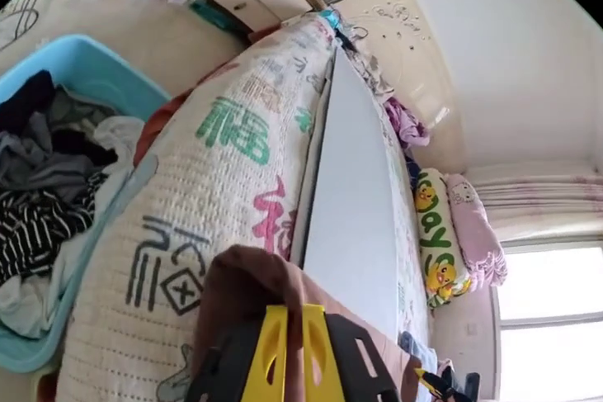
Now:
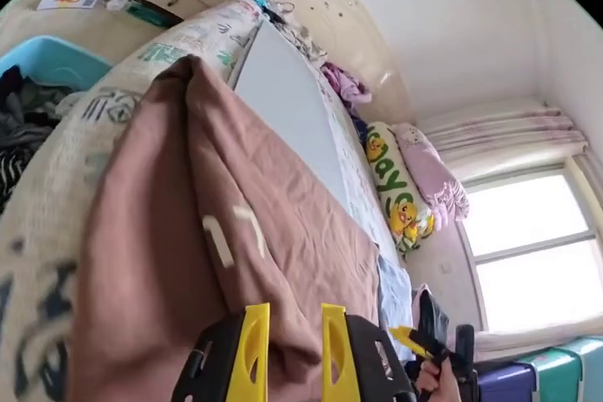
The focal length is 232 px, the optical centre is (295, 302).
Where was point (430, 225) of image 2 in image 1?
[465, 287]
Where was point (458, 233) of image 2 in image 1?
[490, 297]
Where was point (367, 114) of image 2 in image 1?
[421, 157]
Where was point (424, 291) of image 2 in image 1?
[447, 367]
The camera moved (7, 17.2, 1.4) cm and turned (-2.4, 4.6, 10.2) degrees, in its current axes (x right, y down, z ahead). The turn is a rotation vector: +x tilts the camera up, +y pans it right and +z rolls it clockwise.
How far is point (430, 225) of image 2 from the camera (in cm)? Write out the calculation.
Match in image 1: (465, 287)
Lens distortion: too large to triangulate
Estimated depth ≈ 131.8 cm
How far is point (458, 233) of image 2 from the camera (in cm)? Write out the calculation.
Match in image 1: (490, 297)
Lens distortion: too large to triangulate
Estimated depth ≈ 149.1 cm
